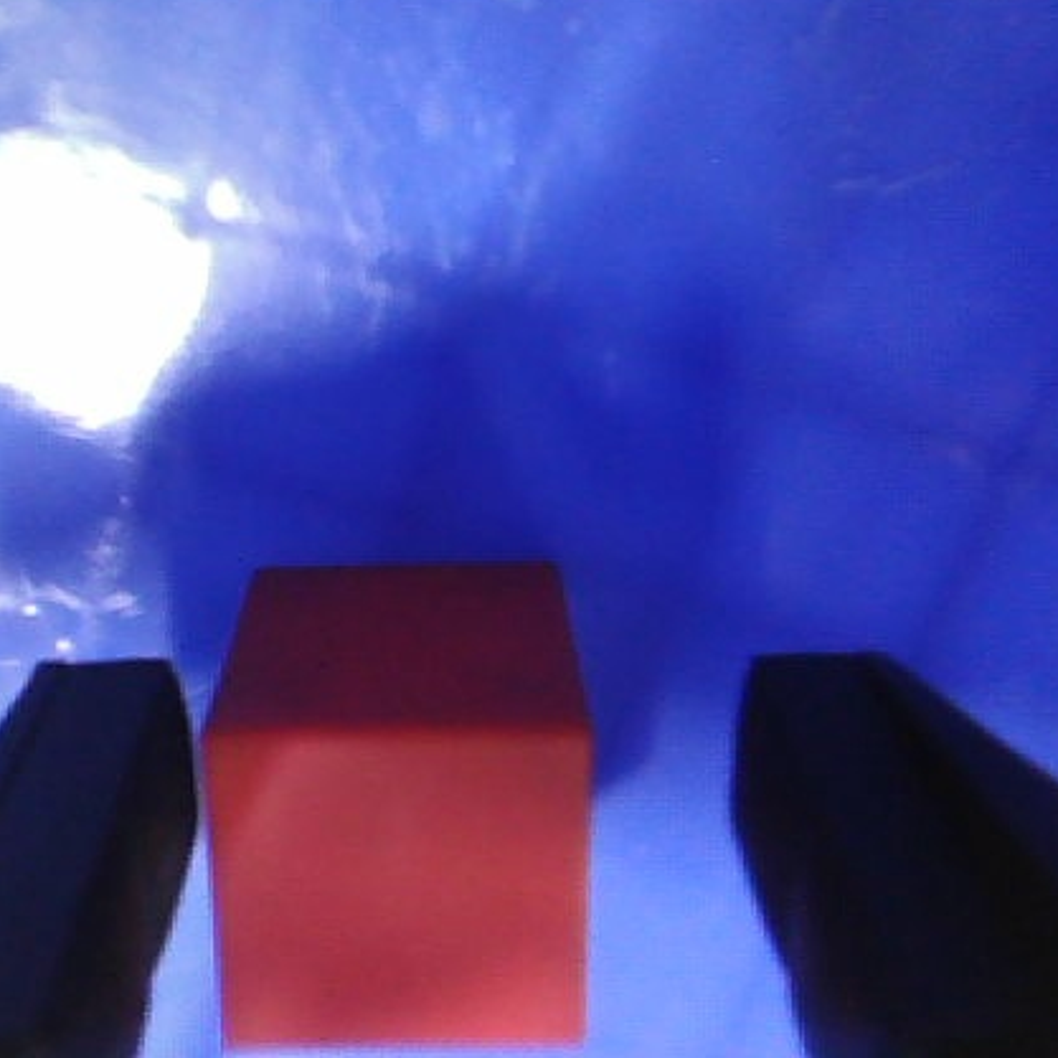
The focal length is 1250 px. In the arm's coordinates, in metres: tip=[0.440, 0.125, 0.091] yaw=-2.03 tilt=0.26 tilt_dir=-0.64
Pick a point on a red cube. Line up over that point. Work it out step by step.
Red cube: at (399, 833)
Spot straight below the gripper: (440, 722)
Error right in the picture ≈ -0.005 m
Error up in the picture ≈ -0.009 m
Picture right, in the arm's axes = (cos(yaw), sin(yaw)) = (cos(-2.03), sin(-2.03)) = (-0.443, -0.896)
Picture up, in the arm's axes = (-sin(yaw), cos(yaw)) = (0.896, -0.443)
Move = error right × picture right + error up × picture up = -0.005 × (-0.443, -0.896) + (-0.009) × (0.896, -0.443) = (-0.006, 0.008) m
Target = tip + move = (0.440, 0.125) + (-0.006, 0.008) = (0.434, 0.133) m
Distance to move = √((-0.006)² + 0.008²) = 0.010 m
Lined up before moving (within 0.02 m)? 0.010 < 0.02, so yes
